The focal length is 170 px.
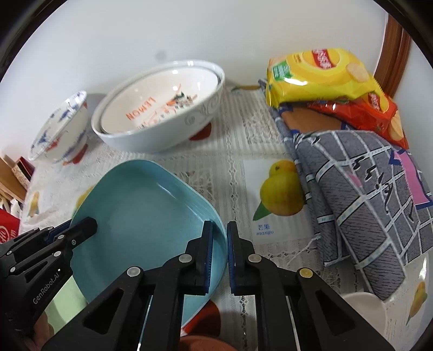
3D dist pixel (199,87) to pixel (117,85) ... 192 millimetres
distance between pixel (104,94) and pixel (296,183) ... 403 millimetres
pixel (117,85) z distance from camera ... 256 millimetres
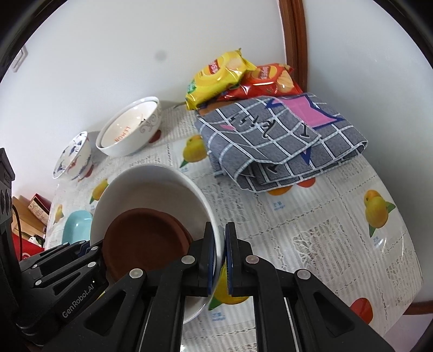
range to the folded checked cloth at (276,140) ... 248 millimetres
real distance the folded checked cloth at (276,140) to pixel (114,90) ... 460 millimetres
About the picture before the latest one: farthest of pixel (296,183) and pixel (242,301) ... Pixel (296,183)
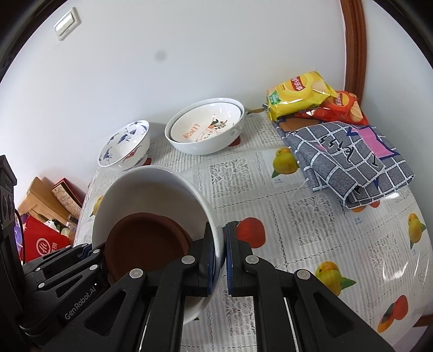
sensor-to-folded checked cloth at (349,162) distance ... 243 millimetres
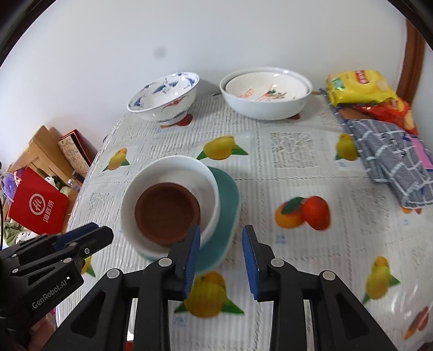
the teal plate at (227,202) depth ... 196 millimetres
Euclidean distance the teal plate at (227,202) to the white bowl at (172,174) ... 74 millimetres
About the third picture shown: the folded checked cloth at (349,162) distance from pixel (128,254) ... 356 millimetres
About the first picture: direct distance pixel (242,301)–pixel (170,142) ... 178 millimetres
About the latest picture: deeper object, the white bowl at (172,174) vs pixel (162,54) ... Pixel (162,54)
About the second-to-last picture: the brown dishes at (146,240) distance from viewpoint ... 116 millimetres
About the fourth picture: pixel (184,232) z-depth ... 171 millimetres
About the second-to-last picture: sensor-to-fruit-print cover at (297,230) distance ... 235 millimetres
